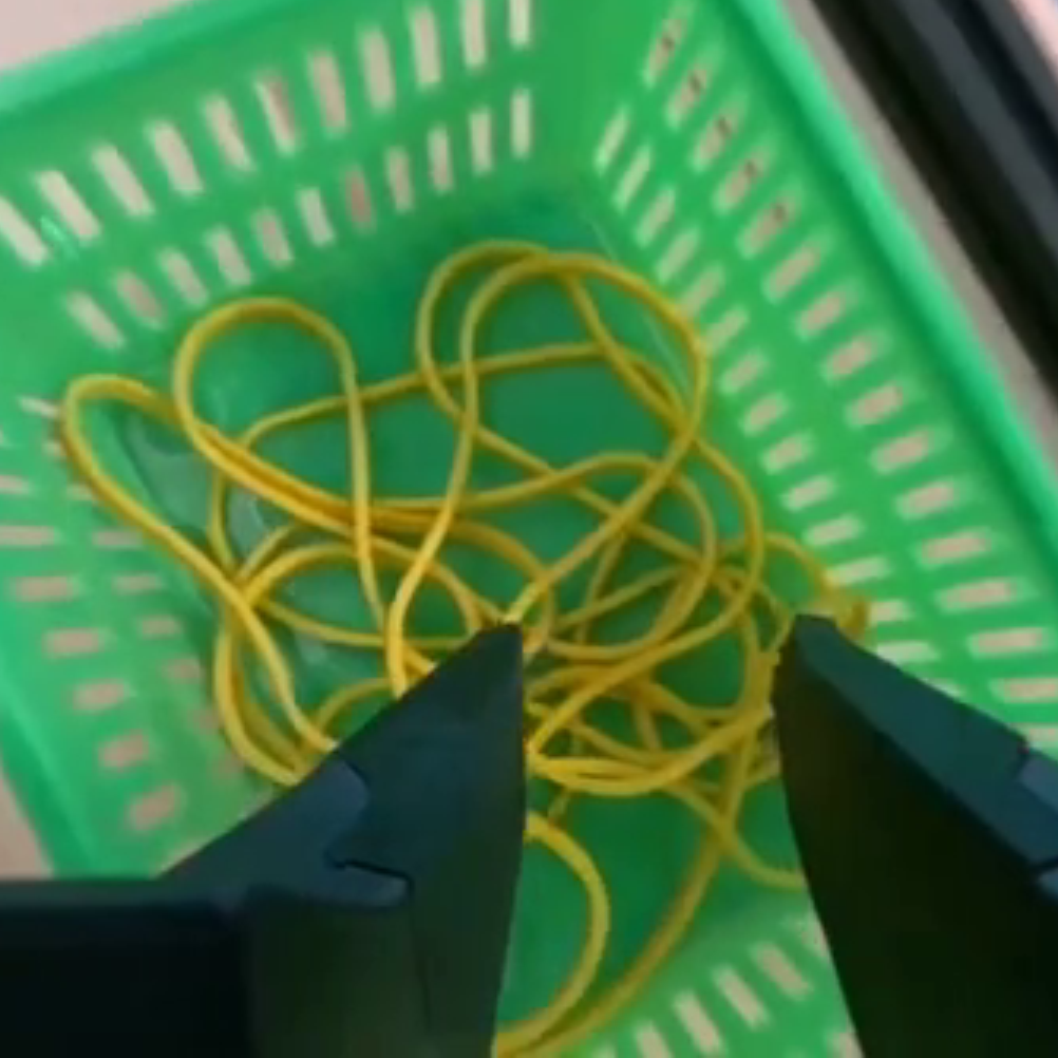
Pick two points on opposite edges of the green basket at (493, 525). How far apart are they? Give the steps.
True span ≈ 11.4 cm
Endpoints: (1, 767), (950, 301)
Apparent span = √((950 − 1)² + (767 − 301)²) = 1057 px
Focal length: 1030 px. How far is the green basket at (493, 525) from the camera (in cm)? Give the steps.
Depth = focal length × true span / apparent span = 1030 × 11.4 / 1057 = 11.1 cm
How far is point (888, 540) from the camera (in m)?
0.15
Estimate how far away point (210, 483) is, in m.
0.16
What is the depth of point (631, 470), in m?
0.16
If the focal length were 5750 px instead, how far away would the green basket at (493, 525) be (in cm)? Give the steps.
Depth = focal length × true span / apparent span = 5750 × 11.4 / 1057 = 62.0 cm
